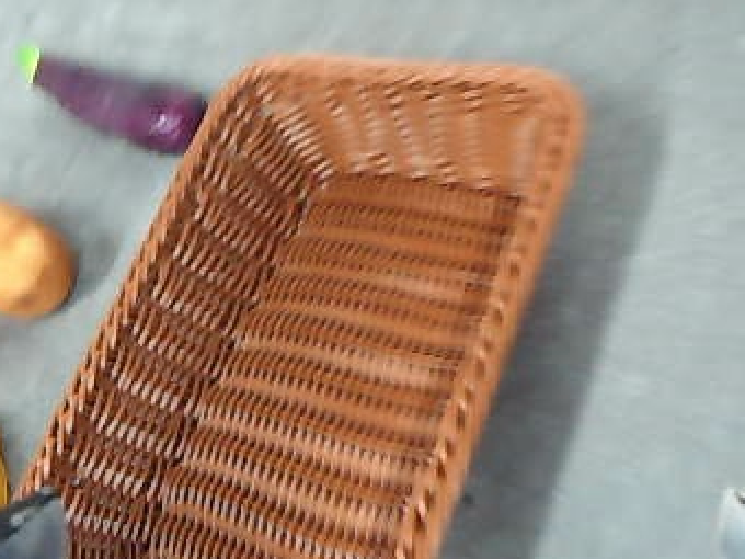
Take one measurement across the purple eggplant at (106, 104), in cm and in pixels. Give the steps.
Actual size ≈ 3.2 cm
Edge pixels: (99, 130), (114, 75)
Apparent size = √((114 − 99)² + (130 − 75)²) = 57 px
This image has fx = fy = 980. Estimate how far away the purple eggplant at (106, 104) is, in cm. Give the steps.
Depth = focal length × actual size ÷ apparent size = 980 × 3.2 ÷ 57 = 55.0 cm
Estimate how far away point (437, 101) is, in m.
0.442
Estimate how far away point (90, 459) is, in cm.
43.0
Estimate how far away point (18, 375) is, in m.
0.535
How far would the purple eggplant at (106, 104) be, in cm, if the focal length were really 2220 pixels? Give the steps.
Depth = focal length × actual size ÷ apparent size = 2220 × 3.2 ÷ 57 = 124.6 cm
